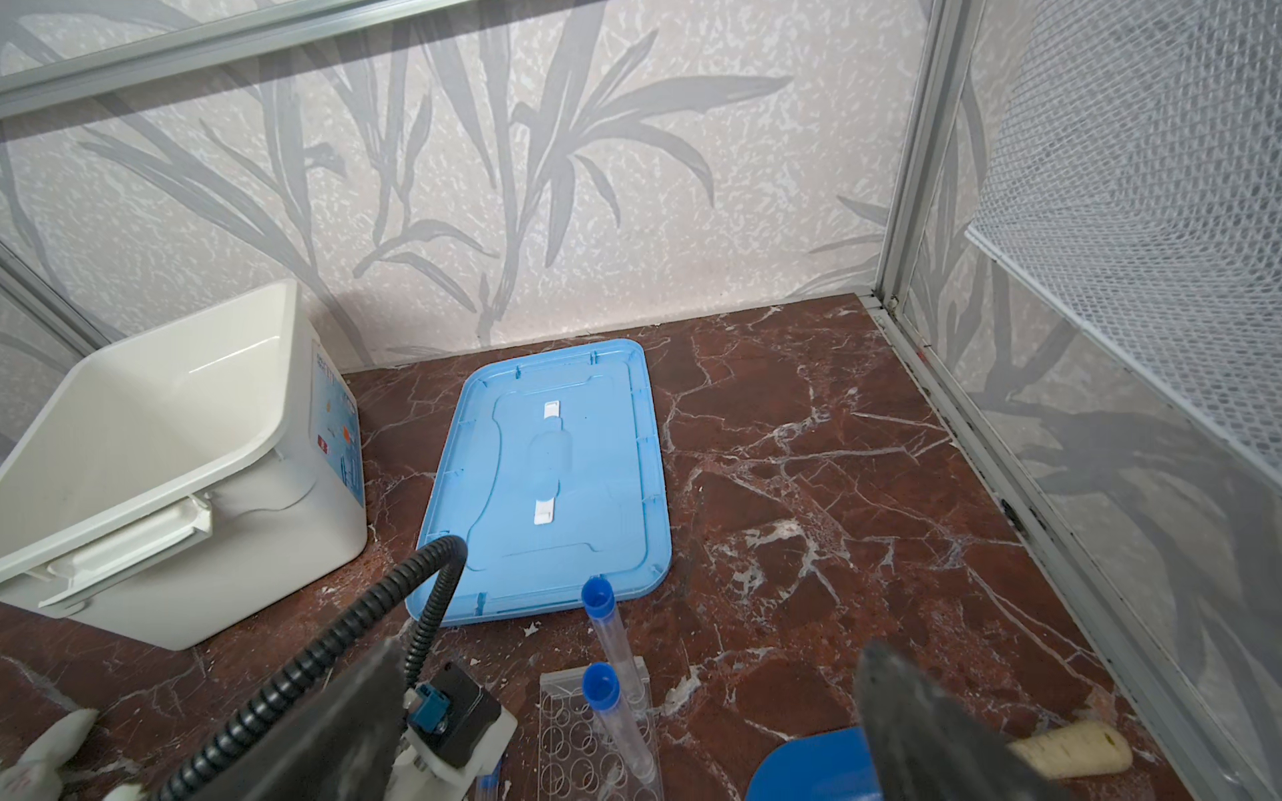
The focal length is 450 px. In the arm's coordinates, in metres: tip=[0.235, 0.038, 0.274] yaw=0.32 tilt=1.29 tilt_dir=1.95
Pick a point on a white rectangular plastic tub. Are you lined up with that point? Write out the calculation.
White rectangular plastic tub: at (184, 493)
Going straight down, the gripper lands: below the picture
Gap right in the picture ~ -0.338 m
Gap up in the picture ~ 0.164 m
Picture right, in the arm's axes = (cos(yaw), sin(yaw)) = (cos(0.32), sin(0.32)) = (0.949, 0.315)
Picture up, in the arm's axes = (-sin(yaw), cos(yaw)) = (-0.315, 0.949)
Move = gap right * picture right + gap up * picture up = -0.338 * (0.949, 0.315) + 0.164 * (-0.315, 0.949) = (-0.372, 0.049) m
Goal = tip + move = (0.235, 0.038) + (-0.372, 0.049) = (-0.137, 0.087) m
Distance to move = sqrt((-0.372)**2 + 0.049**2) = 0.375 m
Lined up (within 0.02 m)? 0.375 >= 0.02, so no
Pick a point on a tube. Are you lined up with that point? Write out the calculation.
Tube: at (603, 696)
Going straight down, the gripper lands: below the picture
Gap right in the picture ~ -0.029 m
Gap up in the picture ~ 0.027 m
Picture right, in the arm's axes = (cos(yaw), sin(yaw)) = (cos(0.32), sin(0.32)) = (0.949, 0.315)
Picture up, in the arm's axes = (-sin(yaw), cos(yaw)) = (-0.315, 0.949)
Move = gap right * picture right + gap up * picture up = -0.029 * (0.949, 0.315) + 0.027 * (-0.315, 0.949) = (-0.036, 0.016) m
Goal = tip + move = (0.235, 0.038) + (-0.036, 0.016) = (0.199, 0.054) m
Distance to move = sqrt((-0.036)**2 + 0.016**2) = 0.039 m
Lined up (within 0.02 m)? 0.039 >= 0.02, so no
